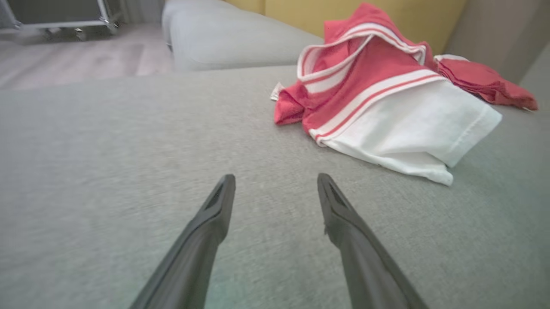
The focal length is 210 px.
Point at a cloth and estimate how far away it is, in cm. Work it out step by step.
Pixel: (379, 108)
Edge pixels: (304, 49), (458, 161)
Apparent size = √((458 − 304)² + (161 − 49)²) = 190 px
Actual size ≈ 17.8 cm
Distance from the camera = focal length × actual size / apparent size = 210 × 17.8 / 190 = 19.7 cm
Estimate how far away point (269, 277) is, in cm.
11.9
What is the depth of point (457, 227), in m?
0.159
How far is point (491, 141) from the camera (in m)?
0.254
